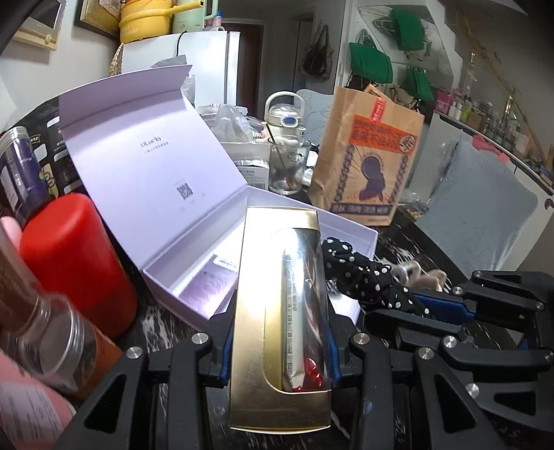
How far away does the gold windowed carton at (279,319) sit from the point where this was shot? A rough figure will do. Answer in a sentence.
In this image, the depth of the gold windowed carton at (279,319) is roughly 0.08 m.
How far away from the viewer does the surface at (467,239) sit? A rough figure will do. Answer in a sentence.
The surface at (467,239) has a depth from the camera of 0.62 m.
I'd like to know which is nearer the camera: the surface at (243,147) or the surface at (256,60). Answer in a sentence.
Between the surface at (243,147) and the surface at (256,60), the one that comes first in depth is the surface at (243,147).
